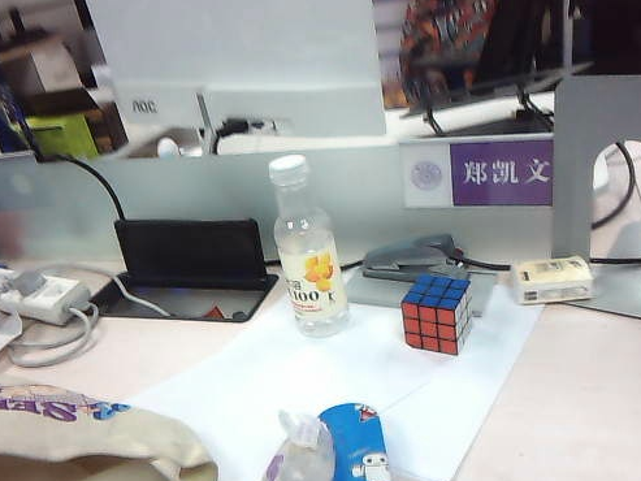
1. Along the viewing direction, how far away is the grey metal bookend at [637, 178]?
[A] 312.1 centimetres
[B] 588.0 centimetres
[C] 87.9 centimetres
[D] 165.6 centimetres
C
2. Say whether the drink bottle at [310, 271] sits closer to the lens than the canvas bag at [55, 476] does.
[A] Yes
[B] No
B
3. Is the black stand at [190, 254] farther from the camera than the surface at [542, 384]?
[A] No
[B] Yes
B
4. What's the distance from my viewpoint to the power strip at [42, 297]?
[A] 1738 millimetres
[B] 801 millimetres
B
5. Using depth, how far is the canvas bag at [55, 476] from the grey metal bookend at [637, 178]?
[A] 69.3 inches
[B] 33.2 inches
B
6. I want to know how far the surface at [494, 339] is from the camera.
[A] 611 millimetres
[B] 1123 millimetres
A
